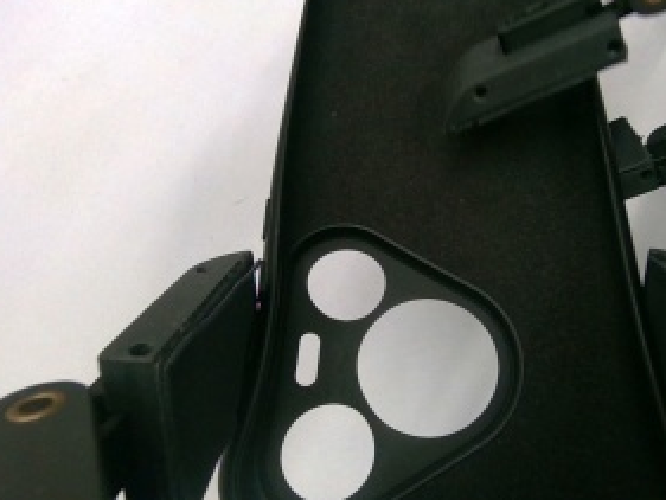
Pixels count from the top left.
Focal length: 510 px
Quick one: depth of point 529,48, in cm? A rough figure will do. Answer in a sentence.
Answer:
Point 529,48 lies at roughly 9 cm from the camera.
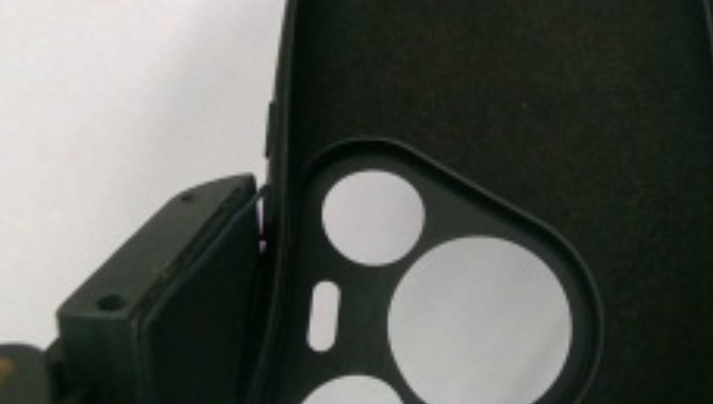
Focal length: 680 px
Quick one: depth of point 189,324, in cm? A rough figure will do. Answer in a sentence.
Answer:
Point 189,324 lies at roughly 8 cm from the camera.
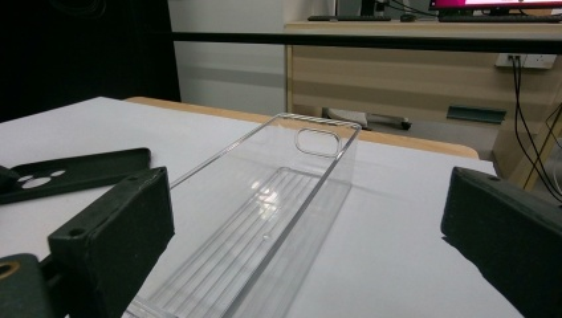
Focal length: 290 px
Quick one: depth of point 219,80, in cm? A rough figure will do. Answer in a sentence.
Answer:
Point 219,80 lies at roughly 175 cm from the camera.
